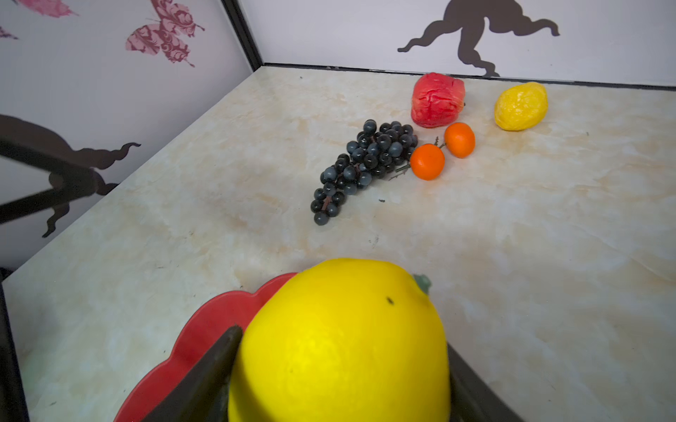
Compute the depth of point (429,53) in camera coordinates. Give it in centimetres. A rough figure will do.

about 47 cm

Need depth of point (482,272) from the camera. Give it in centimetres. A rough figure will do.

about 24 cm

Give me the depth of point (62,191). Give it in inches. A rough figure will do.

about 6 in

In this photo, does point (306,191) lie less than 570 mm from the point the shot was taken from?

yes

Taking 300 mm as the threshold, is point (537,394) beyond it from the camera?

no

